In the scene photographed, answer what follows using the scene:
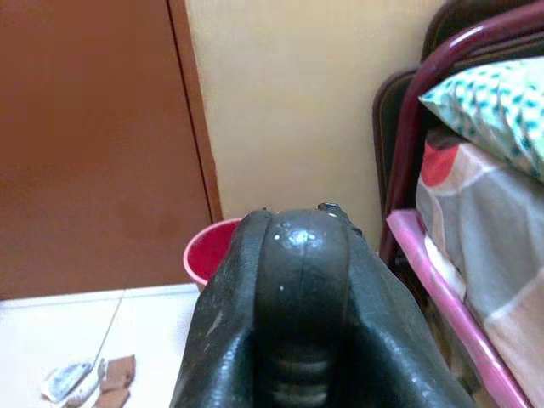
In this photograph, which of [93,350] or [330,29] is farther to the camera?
[93,350]

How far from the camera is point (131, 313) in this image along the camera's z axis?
1.061 m

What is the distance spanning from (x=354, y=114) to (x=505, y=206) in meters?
0.445

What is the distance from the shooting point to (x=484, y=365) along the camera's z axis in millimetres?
525

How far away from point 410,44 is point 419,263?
48.9 cm

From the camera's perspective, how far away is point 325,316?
5.8cm

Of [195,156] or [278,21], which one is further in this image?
[195,156]

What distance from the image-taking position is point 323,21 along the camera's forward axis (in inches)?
30.11

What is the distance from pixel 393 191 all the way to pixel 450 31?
1.207 ft

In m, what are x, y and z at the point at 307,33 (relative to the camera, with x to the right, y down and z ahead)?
(0.071, -0.370, 0.776)

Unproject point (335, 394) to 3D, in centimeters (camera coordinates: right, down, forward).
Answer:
(1.1, 3.5, 6.3)

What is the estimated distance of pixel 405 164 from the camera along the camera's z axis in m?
0.806

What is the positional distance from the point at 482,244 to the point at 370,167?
42.7 cm

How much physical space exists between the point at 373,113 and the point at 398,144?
101 millimetres

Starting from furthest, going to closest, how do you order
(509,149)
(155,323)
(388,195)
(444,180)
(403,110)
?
(155,323), (388,195), (403,110), (444,180), (509,149)

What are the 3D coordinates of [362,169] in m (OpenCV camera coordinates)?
(0.237, -0.082, 0.951)

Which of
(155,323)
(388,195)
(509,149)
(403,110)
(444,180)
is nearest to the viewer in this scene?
(509,149)

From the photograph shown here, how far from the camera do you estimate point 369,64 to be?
81.4 centimetres

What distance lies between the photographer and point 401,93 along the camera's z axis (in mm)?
791

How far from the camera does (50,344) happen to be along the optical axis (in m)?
0.988

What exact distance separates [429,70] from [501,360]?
0.529 meters

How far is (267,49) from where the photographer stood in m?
0.793

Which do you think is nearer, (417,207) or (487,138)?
(487,138)
